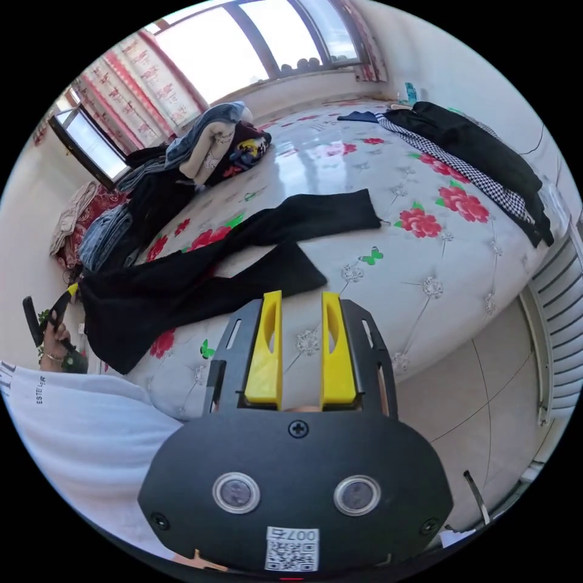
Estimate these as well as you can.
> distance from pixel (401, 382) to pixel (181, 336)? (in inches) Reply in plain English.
A straight line from pixel (401, 382) to pixel (181, 336) would be 17.1 inches long.
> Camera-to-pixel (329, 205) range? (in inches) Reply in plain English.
The camera sees pixel (329, 205) at a depth of 13.8 inches.
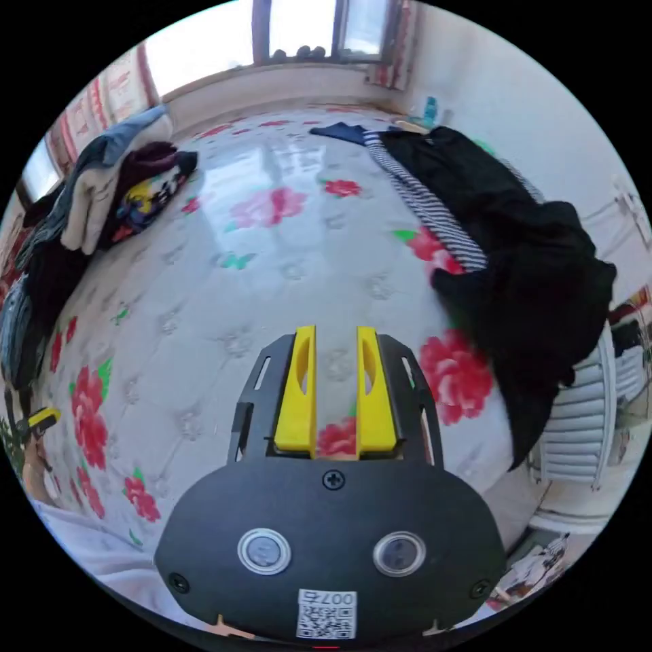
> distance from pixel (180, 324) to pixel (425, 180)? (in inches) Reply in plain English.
A straight line from pixel (180, 324) to pixel (425, 180) would be 23.0 inches long.
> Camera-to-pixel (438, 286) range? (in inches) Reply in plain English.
The camera sees pixel (438, 286) at a depth of 10.8 inches.
